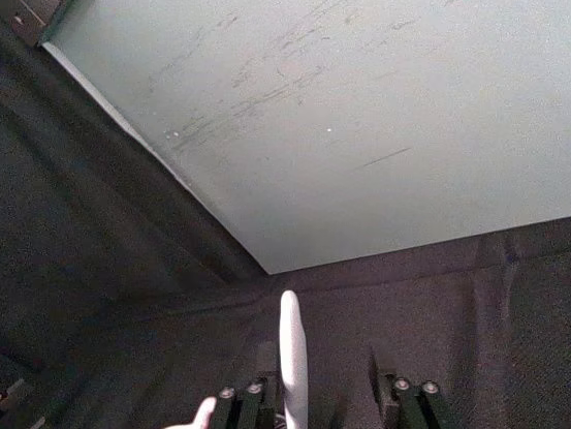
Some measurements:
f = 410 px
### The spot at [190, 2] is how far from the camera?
About 65.6 cm.

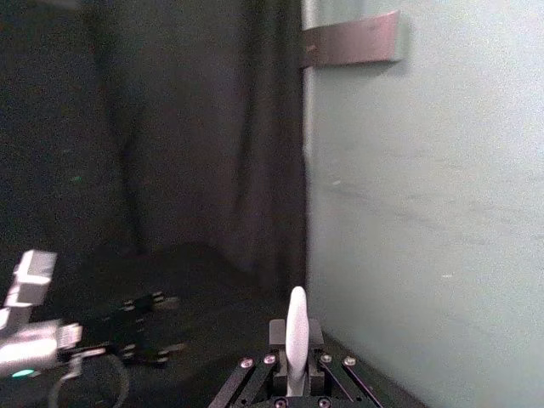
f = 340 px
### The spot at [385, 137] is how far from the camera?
About 77.1 cm.

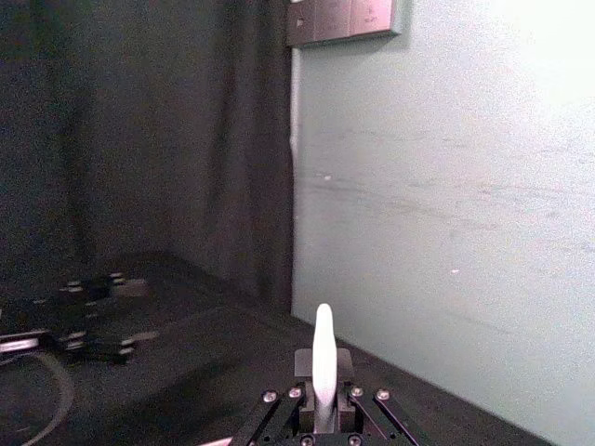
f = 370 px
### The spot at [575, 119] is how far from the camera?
About 55.1 cm.

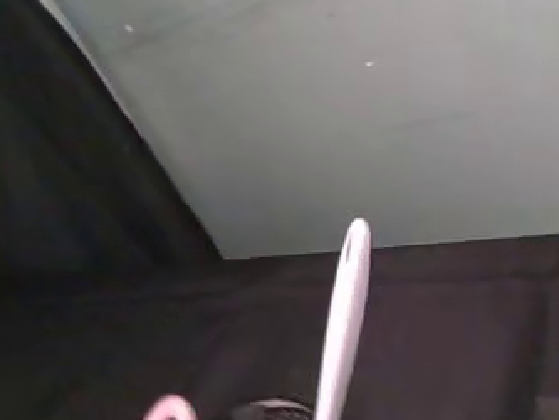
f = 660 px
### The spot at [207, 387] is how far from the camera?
About 49.1 cm.

